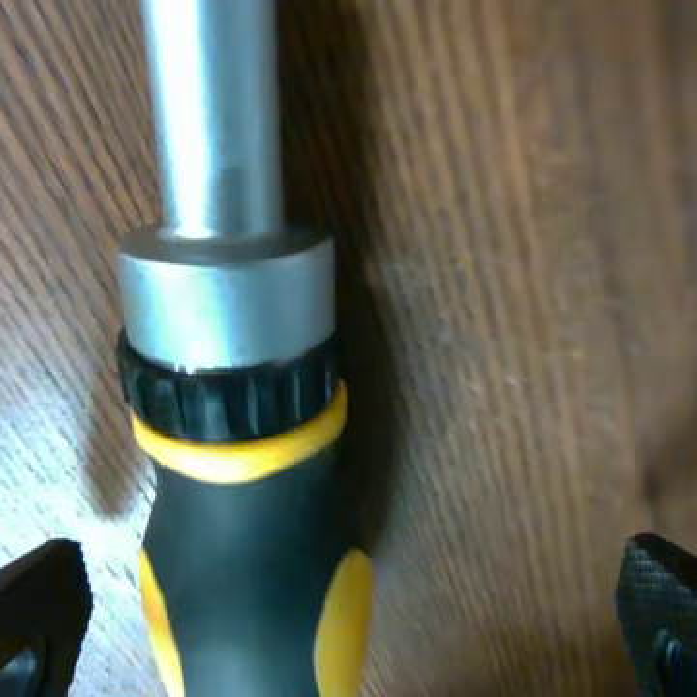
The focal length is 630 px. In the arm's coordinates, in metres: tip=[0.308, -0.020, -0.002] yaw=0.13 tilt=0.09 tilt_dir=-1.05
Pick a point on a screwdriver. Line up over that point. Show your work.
Screwdriver: pixel (254, 564)
Where the gripper would land: (352, 572)
Gap right in the picture ≈ -0.012 m
Gap up in the picture ≈ 0.020 m
Picture right, in the arm's axes = (cos(yaw), sin(yaw)) = (cos(0.13), sin(0.13)) = (0.992, 0.130)
Picture up, in the arm's axes = (-sin(yaw), cos(yaw)) = (-0.130, 0.992)
Move = gap right · picture right + gap up · picture up = -0.012 · (0.992, 0.130) + 0.020 · (-0.130, 0.992) = (-0.015, 0.018) m
Goal = tip + move = (0.308, -0.020) + (-0.015, 0.018) = (0.293, -0.002) m
Distance to move = √((-0.015)² + 0.018²) = 0.023 m
Already lined up (within 0.02 m)? 0.023 ≥ 0.02, so no
